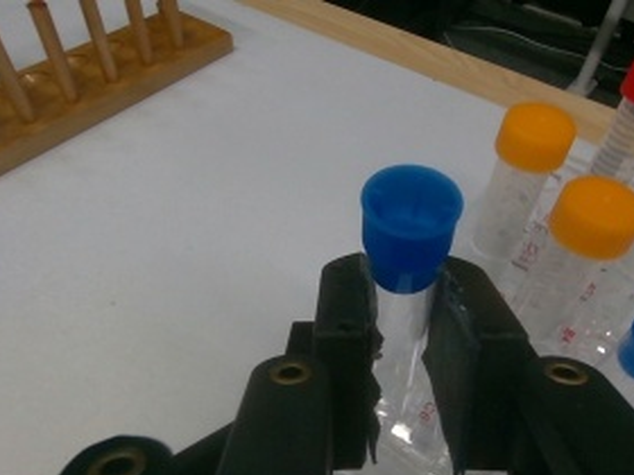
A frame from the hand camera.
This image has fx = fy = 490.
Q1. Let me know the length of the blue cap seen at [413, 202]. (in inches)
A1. About 0.8 in, I think.

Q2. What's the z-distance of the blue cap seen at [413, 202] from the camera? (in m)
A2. I'd say 0.068 m.

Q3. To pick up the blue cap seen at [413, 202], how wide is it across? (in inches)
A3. Roughly 0.5 in.

